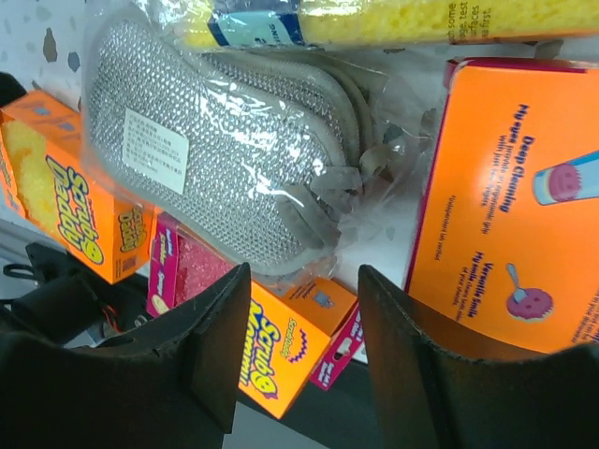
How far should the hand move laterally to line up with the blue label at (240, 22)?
Left by 18 millimeters
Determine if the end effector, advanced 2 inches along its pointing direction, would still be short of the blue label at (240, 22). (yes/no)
No
